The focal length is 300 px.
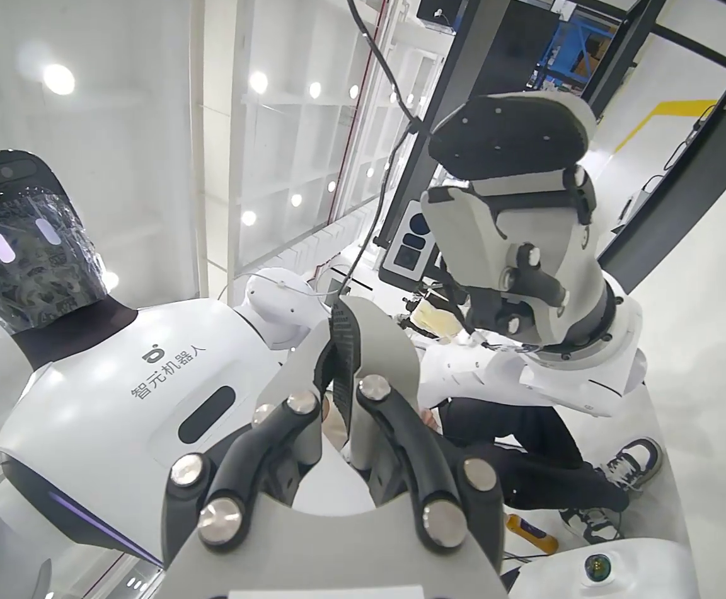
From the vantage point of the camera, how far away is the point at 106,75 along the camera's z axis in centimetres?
206.5

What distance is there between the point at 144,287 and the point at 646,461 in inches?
160.21

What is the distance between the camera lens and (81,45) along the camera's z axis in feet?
6.052

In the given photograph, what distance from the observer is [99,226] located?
8.390ft

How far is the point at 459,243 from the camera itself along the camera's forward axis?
0.126 m

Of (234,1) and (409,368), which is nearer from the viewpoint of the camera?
(409,368)

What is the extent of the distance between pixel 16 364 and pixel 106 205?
145.3 centimetres

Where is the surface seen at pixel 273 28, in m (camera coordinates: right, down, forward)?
(-0.838, -2.532, 2.609)

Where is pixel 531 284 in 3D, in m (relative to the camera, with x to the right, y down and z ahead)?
(0.072, -0.006, 0.131)

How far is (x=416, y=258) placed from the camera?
23.6cm

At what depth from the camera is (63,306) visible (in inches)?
12.35

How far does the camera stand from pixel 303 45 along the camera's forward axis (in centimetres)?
299.3

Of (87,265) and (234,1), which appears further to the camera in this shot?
(234,1)

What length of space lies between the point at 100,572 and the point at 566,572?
5.185 metres

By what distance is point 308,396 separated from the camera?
8.5cm

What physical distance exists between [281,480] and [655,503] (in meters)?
1.114

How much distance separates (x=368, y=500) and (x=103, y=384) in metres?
0.325

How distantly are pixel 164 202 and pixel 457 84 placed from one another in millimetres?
3194

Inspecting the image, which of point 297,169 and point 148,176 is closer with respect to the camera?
point 148,176

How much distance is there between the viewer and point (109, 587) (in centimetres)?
324.1

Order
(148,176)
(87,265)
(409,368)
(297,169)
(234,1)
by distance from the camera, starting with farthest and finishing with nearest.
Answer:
(297,169)
(148,176)
(234,1)
(87,265)
(409,368)

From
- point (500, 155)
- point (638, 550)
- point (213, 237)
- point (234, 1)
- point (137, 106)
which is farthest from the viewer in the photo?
point (213, 237)

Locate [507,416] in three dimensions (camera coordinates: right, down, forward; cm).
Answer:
(41.3, 33.6, 88.8)
